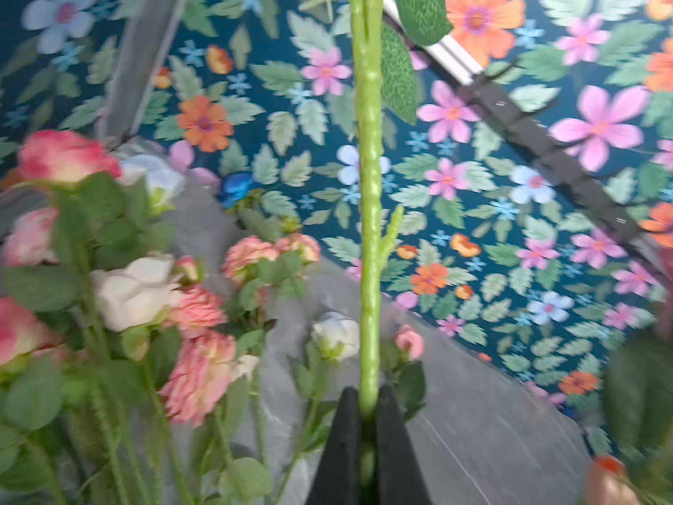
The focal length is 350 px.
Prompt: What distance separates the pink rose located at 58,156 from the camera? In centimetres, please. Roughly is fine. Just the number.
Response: 33

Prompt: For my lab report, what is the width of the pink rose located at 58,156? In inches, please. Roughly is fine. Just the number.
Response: 2

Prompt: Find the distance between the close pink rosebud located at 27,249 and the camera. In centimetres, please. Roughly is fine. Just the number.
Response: 29

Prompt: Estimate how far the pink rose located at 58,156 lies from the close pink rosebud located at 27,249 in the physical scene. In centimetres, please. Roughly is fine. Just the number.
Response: 9

